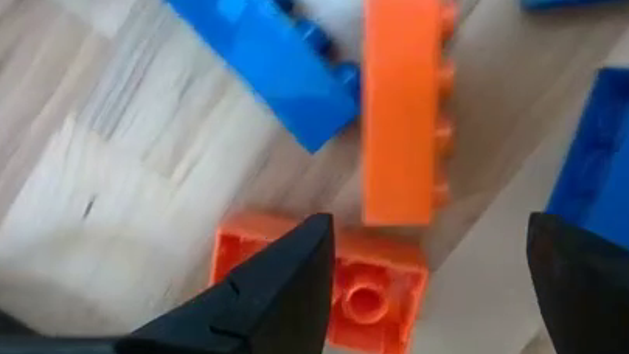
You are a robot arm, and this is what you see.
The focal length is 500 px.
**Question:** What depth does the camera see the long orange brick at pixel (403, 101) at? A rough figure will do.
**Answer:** about 130 millimeters

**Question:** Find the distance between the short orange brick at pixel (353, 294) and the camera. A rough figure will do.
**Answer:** about 159 millimeters

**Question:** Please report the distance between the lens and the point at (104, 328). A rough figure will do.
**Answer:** about 195 millimeters

